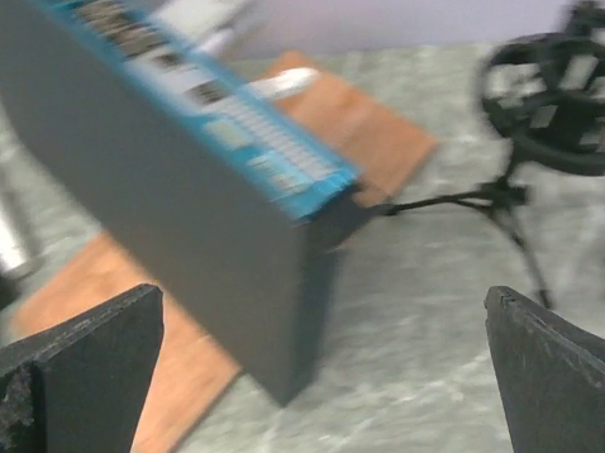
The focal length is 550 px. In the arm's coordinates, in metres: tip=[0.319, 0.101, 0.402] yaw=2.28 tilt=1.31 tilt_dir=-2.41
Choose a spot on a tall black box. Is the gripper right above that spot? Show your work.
Tall black box: pixel (149, 167)
Spot straight below the gripper: (367, 428)
Gap right in the picture ≈ -0.133 m
Gap up in the picture ≈ 0.141 m
Picture right, in the arm's axes = (cos(yaw), sin(yaw)) = (cos(2.28), sin(2.28)) = (-0.651, 0.759)
Picture up, in the arm's axes = (-sin(yaw), cos(yaw)) = (-0.759, -0.651)
Move = gap right × picture right + gap up × picture up = -0.133 × (-0.651, 0.759) + 0.141 × (-0.759, -0.651) = (-0.020, -0.193) m
Target = tip + move = (0.319, 0.101) + (-0.020, -0.193) = (0.299, -0.092) m
Length of the move = √((-0.020)² + (-0.193)²) = 0.194 m
Lined up (within 0.02 m)? 0.194 ≥ 0.02, so no
